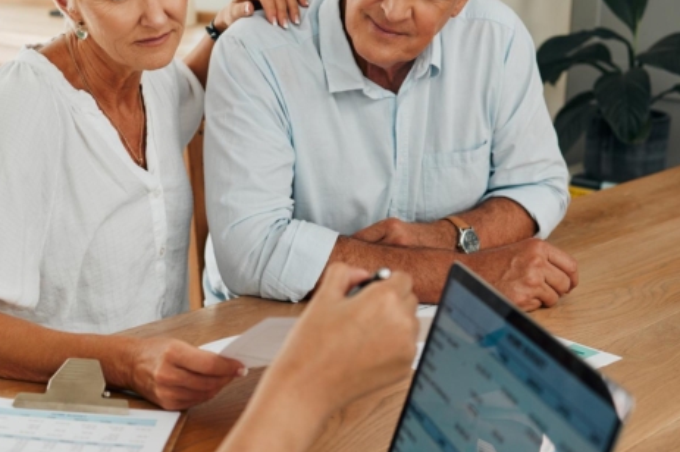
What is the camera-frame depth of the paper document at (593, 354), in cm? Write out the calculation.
Edge pixels: (556, 338), (621, 359)
Physical span across the view ≈ 8.6 cm
Span in pixels = √((621 − 556)² + (359 − 338)²) = 68 px
Focal length ≈ 1140 px
Distance from the camera = focal length × physical span / span in pixels = 1140 × 8.6 / 68 = 144.2 cm
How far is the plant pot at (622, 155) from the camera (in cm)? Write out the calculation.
Edge pixels: (584, 147), (668, 147)
Physical span across the view ≈ 27.1 cm
Span in pixels = 668 − 584 = 84 px
Distance from the camera = focal length × physical span / span in pixels = 1140 × 27.1 / 84 = 367.8 cm
